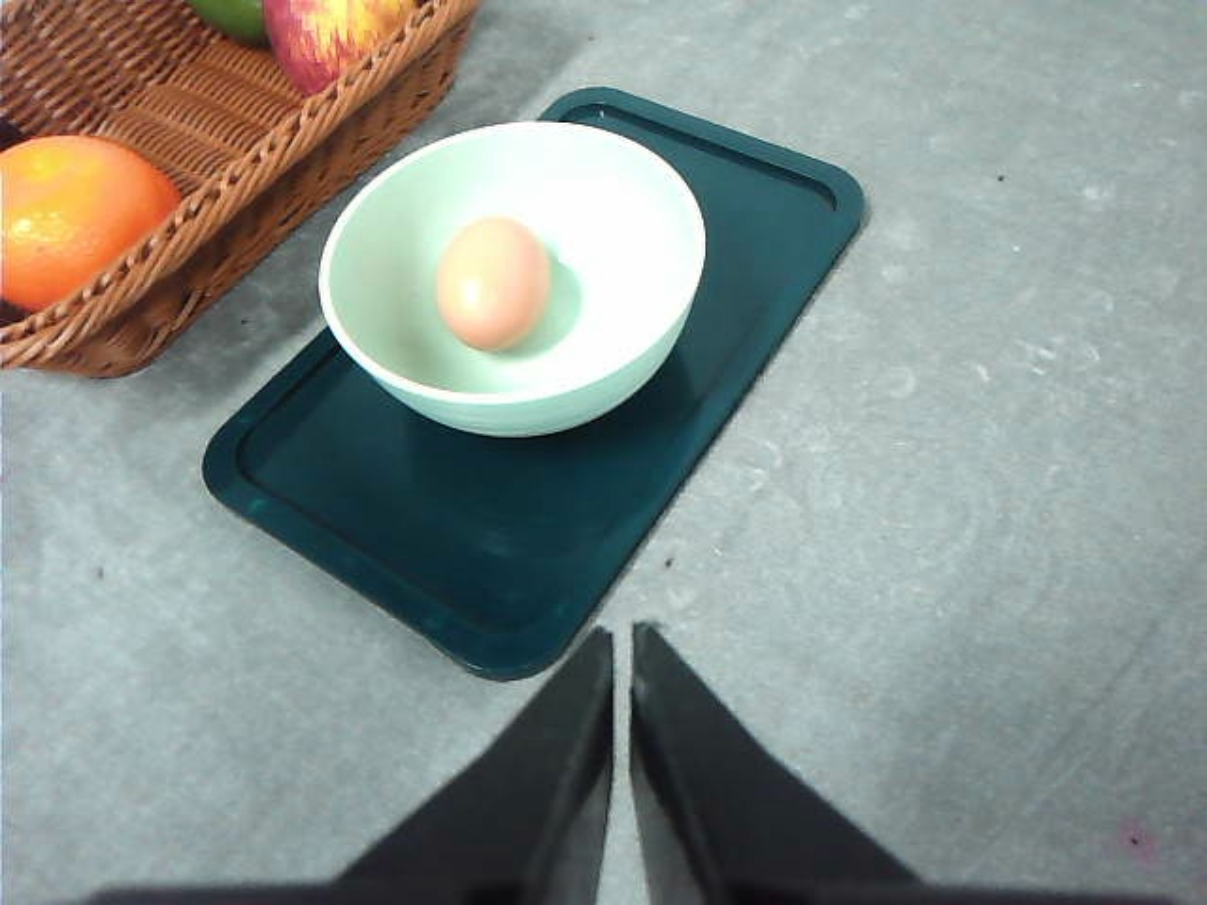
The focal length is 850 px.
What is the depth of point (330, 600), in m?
0.300
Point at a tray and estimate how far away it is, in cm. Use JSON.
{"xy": [487, 542], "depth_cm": 30.4}
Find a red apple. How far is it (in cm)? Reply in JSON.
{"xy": [321, 36], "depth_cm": 37.5}
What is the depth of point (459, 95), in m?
0.444
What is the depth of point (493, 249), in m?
0.324
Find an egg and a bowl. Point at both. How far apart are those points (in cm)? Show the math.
Egg: at (493, 274), depth: about 31.9 cm
Bowl: at (610, 208), depth: about 33.9 cm
Difference in the image plane: about 5.3 cm
Depth difference = 33.9 - 31.9 = 2.0 cm
Distance = sqrt(difference in the image plane^2 + depth difference^2) = sqrt(5.3^2 + 2.0^2) = 5.7 cm
